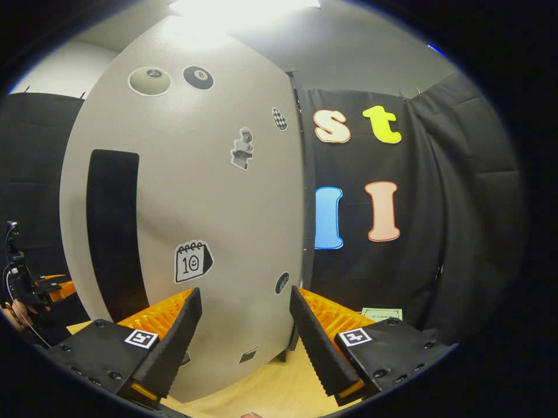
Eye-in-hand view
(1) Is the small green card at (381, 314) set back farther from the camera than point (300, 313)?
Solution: yes
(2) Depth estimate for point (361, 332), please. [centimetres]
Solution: 7 centimetres.
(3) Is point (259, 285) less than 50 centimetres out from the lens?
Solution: yes
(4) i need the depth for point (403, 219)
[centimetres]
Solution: That's 64 centimetres.
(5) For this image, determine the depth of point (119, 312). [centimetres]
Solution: Roughly 8 centimetres.
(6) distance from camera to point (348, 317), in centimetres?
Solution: Around 9 centimetres.
